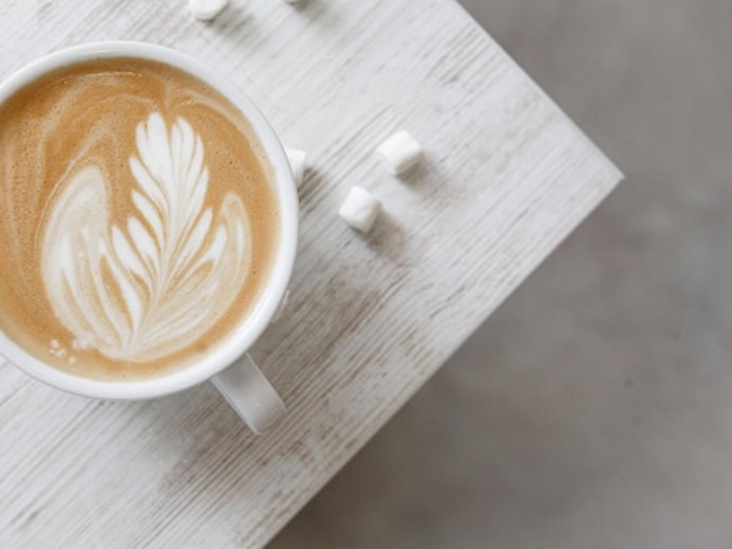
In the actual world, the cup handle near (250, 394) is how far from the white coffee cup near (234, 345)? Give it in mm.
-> 15 mm
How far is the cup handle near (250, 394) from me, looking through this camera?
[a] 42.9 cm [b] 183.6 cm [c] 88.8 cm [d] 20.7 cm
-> [a] 42.9 cm
